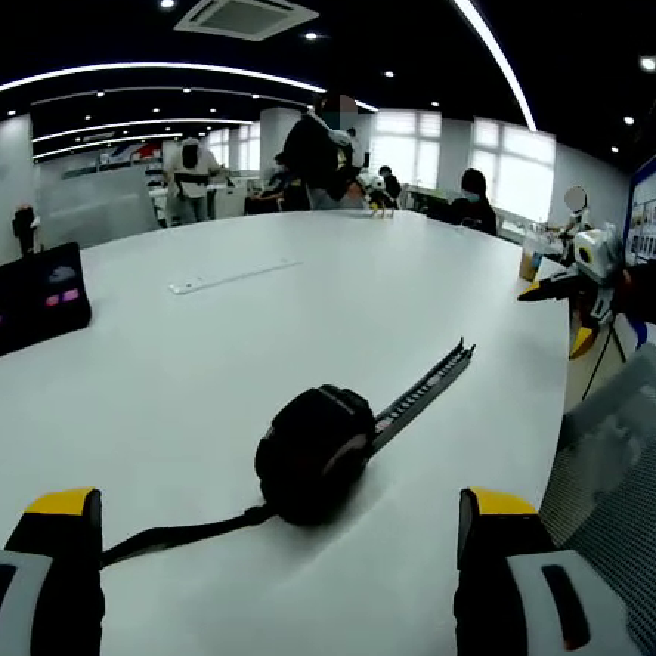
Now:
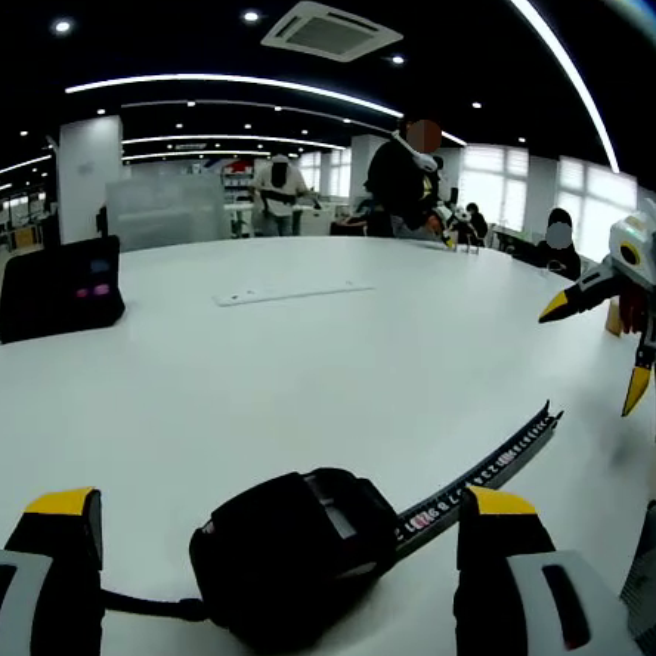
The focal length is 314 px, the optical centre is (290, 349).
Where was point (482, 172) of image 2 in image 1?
[394, 135]
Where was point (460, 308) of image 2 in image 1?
[381, 271]
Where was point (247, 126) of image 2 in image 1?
[155, 110]
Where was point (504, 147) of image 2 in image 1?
[416, 110]
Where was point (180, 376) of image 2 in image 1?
[170, 357]
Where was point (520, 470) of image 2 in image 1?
[446, 389]
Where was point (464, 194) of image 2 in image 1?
[376, 158]
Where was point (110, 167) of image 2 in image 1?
[21, 169]
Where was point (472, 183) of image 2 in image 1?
[383, 147]
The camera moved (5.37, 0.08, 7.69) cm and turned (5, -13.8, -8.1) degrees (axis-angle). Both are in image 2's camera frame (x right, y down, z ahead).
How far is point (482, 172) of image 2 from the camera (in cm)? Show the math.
Match in image 1: (394, 135)
Lens distortion: too large to triangulate
Depth by eye ≈ 468.0 cm
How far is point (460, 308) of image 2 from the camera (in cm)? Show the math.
Match in image 1: (381, 271)
Lens distortion: too large to triangulate
Depth by eye ≈ 54.0 cm
